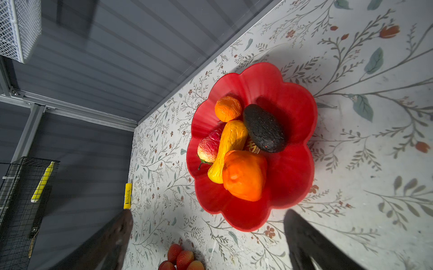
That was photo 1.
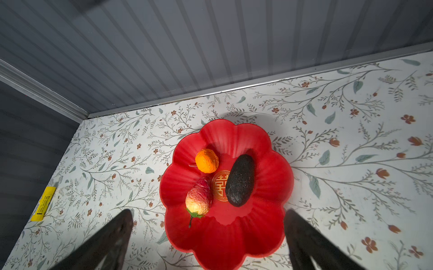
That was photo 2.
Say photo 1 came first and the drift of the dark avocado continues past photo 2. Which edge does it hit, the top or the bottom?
the bottom
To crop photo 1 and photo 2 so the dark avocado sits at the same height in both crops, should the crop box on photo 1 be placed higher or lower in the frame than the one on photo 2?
higher
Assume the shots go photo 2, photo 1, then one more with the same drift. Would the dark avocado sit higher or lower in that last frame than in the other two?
higher
